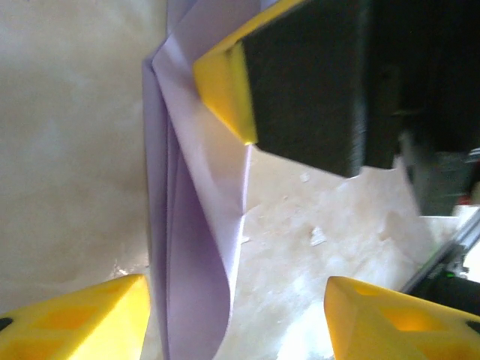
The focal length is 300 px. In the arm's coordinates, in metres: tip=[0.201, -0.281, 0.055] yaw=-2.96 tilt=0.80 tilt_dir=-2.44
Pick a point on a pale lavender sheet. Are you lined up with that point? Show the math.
Pale lavender sheet: pixel (197, 163)
Going straight down, the gripper lands at: (171, 256)
Offset right in the picture ≈ 0.012 m
Offset up in the picture ≈ 0.039 m
Picture right, in the arm's axes = (cos(yaw), sin(yaw)) = (cos(-2.96), sin(-2.96)) = (-0.984, -0.181)
Picture up, in the arm's axes = (-sin(yaw), cos(yaw)) = (0.181, -0.984)
Move = offset right × picture right + offset up × picture up = 0.012 × (-0.984, -0.181) + 0.039 × (0.181, -0.984) = (-0.005, -0.041) m
Target = tip + move = (0.201, -0.281) + (-0.005, -0.041) = (0.196, -0.322) m
Length of the move = √((-0.005)² + (-0.041)²) = 0.041 m
Lined up (within 0.02 m)? 0.041 ≥ 0.02, so no
